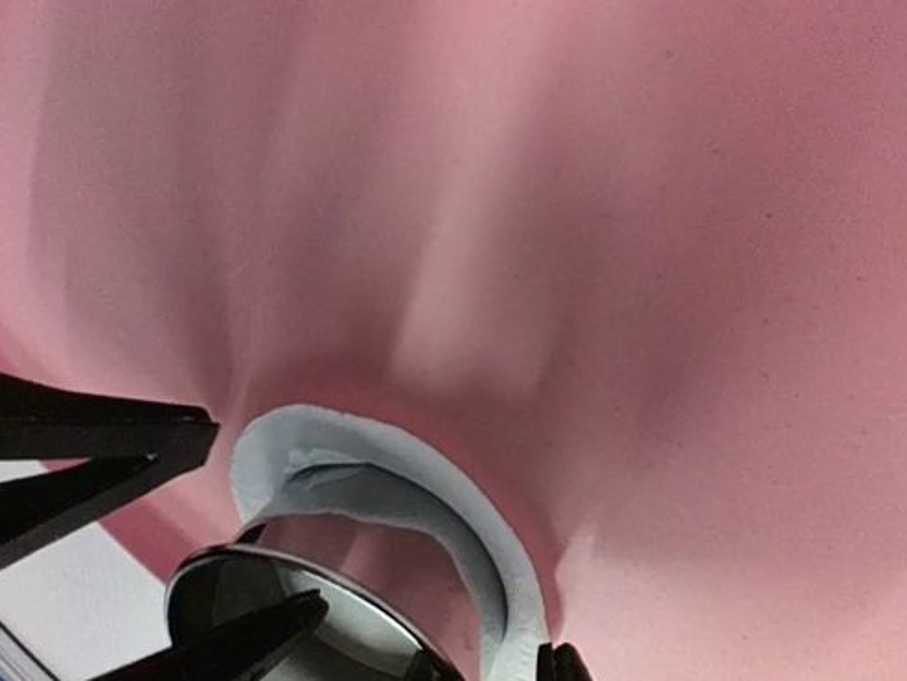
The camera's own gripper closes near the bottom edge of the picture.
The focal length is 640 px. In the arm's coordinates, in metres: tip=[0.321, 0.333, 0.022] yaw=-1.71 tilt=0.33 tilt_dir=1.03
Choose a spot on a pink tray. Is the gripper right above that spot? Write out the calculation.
Pink tray: pixel (696, 218)
Spot straight below the gripper: (548, 596)
Error right in the picture ≈ 0.019 m
Error up in the picture ≈ 0.068 m
Picture right, in the arm's axes = (cos(yaw), sin(yaw)) = (cos(-1.71), sin(-1.71)) = (-0.139, -0.990)
Picture up, in the arm's axes = (-sin(yaw), cos(yaw)) = (0.990, -0.139)
Move = error right × picture right + error up × picture up = 0.019 × (-0.139, -0.990) + 0.068 × (0.990, -0.139) = (0.065, -0.028) m
New position = tip + move = (0.321, 0.333) + (0.065, -0.028) = (0.386, 0.305) m
Distance to move = √(0.065² + (-0.028)²) = 0.071 m
Lined up (within 0.02 m)? 0.071 ≥ 0.02, so no
